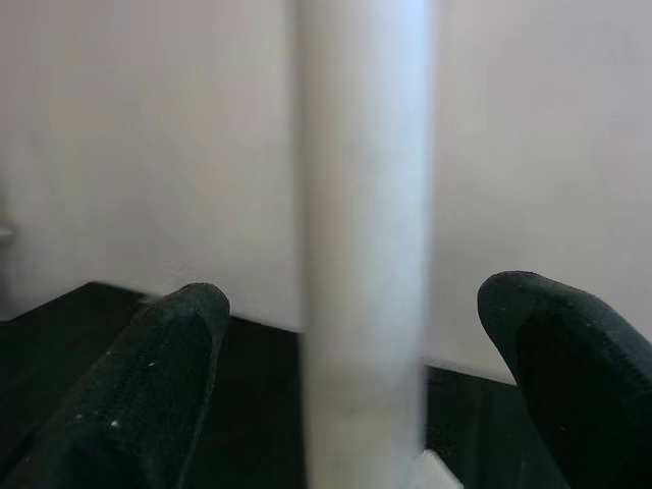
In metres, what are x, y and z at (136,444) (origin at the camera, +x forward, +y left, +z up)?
(0.060, 0.028, -0.029)

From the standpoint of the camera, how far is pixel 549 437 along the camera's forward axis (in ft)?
0.251

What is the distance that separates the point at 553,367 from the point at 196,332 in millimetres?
66

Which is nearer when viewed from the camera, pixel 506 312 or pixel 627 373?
pixel 627 373

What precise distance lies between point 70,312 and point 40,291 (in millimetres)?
151

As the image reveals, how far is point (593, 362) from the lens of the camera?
0.065m

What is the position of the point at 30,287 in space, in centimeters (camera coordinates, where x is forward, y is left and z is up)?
(91.6, 66.2, -9.8)

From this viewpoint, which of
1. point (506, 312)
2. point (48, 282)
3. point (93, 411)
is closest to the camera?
point (93, 411)

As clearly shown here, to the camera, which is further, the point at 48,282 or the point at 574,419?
the point at 48,282

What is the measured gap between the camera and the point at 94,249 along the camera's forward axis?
0.836 meters

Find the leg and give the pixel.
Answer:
(362, 255)

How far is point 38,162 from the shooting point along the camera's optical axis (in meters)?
0.819

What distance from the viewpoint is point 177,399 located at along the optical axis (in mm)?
70

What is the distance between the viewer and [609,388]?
0.062 meters

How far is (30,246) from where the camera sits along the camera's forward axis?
87.7 cm

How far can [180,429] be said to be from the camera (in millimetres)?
70

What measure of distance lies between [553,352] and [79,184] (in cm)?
91.2

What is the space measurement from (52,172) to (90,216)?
114 millimetres
